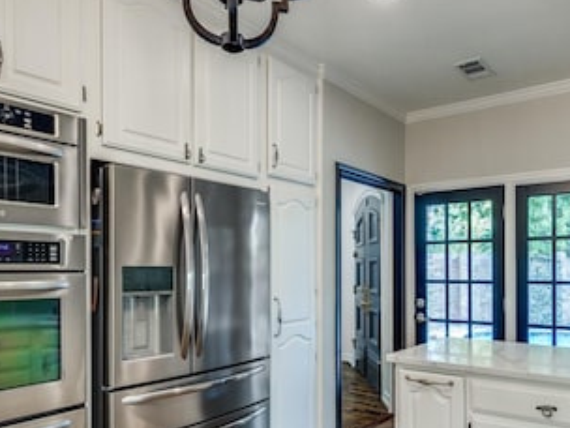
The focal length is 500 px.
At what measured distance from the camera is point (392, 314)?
4.16 meters

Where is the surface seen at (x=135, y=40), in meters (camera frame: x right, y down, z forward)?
(-0.62, -0.75, 2.48)

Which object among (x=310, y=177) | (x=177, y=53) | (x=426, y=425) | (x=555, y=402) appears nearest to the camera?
(x=555, y=402)

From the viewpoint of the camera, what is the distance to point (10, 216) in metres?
2.01

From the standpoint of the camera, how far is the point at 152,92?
2512mm

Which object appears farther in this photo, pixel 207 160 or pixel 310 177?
pixel 310 177

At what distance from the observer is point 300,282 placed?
3213 mm

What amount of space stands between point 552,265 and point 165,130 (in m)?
2.82

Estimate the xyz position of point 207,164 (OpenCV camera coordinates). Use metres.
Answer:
(-0.36, -0.24, 2.71)

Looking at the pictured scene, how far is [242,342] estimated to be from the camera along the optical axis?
2.68m

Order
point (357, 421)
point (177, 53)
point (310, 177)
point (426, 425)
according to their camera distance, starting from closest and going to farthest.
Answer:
point (426, 425) < point (177, 53) < point (310, 177) < point (357, 421)

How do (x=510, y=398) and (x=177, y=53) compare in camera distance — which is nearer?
(x=510, y=398)

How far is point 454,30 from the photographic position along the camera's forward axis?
284 centimetres

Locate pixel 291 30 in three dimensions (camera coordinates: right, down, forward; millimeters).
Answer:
(75, -1023, 3015)

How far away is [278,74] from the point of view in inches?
124

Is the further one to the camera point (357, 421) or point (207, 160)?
point (357, 421)

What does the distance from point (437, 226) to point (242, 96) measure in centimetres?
208

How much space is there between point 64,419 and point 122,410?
0.22 m

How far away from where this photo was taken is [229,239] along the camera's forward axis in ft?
8.71

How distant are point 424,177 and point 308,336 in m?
1.81

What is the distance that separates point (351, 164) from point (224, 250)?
144 cm

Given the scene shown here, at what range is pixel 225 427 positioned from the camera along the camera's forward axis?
2537 millimetres

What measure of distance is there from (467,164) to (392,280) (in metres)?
1.17
